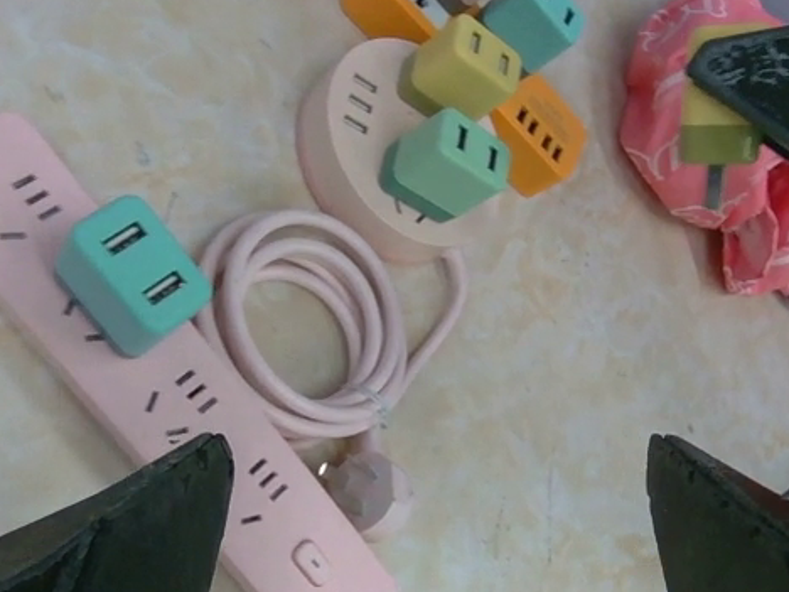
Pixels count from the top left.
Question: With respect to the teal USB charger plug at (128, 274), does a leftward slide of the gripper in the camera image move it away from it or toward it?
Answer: toward it

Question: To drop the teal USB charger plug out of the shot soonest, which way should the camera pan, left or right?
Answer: right

